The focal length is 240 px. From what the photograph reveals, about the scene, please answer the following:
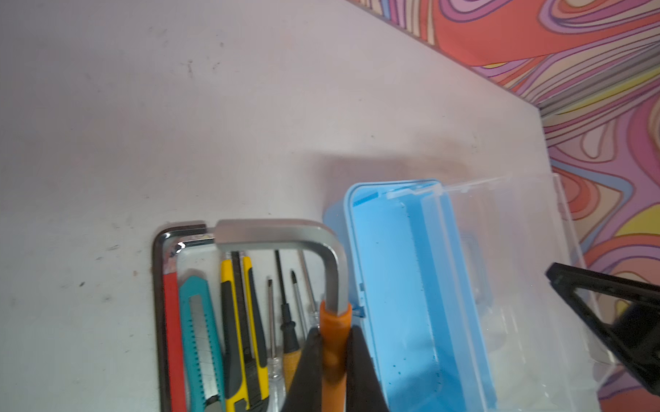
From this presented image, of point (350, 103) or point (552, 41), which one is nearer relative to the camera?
point (350, 103)

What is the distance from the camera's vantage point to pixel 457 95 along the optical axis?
496mm

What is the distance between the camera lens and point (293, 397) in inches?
2.46

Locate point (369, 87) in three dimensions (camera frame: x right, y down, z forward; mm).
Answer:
(62, -176, 387)

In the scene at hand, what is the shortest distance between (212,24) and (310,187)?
216 millimetres

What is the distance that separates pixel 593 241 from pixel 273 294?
0.77 m

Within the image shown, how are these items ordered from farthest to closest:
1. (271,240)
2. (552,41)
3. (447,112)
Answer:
(552,41), (447,112), (271,240)

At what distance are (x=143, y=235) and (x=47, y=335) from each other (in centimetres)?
8.8

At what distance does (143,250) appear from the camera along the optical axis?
21.8cm

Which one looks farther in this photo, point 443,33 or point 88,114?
point 443,33

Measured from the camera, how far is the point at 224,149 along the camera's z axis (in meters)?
0.27

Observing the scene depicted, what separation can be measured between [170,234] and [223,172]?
77 mm

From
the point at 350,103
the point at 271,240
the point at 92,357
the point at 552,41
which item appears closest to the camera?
the point at 271,240

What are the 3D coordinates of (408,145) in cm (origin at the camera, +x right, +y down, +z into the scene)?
(12.8, -9.3, 40.0)

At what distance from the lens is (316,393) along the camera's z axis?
0.07m

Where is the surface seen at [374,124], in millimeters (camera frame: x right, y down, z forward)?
(69, -118, 376)

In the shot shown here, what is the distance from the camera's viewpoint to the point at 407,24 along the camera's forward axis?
48.2cm

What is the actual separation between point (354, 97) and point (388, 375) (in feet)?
1.18

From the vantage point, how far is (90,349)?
0.627ft

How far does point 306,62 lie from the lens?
34.1 centimetres

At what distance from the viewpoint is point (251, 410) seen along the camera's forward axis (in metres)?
0.21

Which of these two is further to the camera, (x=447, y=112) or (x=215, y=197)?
(x=447, y=112)

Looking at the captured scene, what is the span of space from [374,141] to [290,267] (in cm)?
21.3
